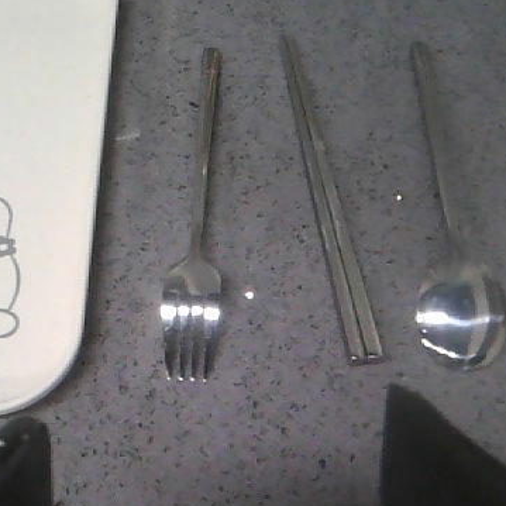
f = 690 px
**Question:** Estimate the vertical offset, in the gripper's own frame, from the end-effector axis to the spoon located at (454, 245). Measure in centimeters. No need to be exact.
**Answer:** down 3 cm

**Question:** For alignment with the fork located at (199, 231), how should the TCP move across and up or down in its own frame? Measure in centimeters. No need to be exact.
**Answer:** left 1 cm and down 2 cm

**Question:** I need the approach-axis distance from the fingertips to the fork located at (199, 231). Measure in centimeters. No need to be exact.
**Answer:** 20 cm

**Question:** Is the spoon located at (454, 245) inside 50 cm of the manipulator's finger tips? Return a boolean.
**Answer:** true

